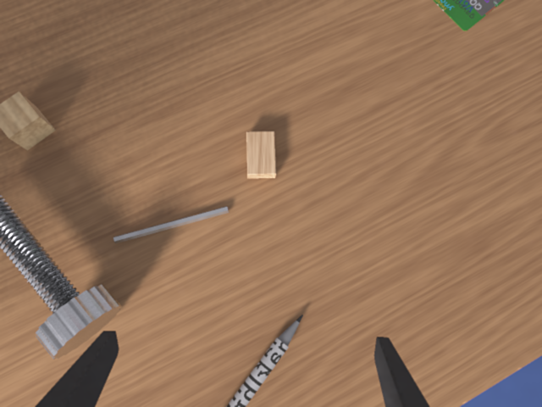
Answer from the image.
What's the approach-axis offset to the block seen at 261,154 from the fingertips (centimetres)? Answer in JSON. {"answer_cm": 19.9}
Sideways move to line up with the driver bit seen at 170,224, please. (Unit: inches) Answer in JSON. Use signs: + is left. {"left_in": 2.7}
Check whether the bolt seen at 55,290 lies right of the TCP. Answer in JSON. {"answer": false}
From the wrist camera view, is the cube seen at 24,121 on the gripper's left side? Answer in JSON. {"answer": true}
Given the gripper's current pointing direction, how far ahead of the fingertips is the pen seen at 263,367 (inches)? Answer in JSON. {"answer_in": 4.5}
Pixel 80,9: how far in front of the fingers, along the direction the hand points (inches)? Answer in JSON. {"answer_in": 10.6}
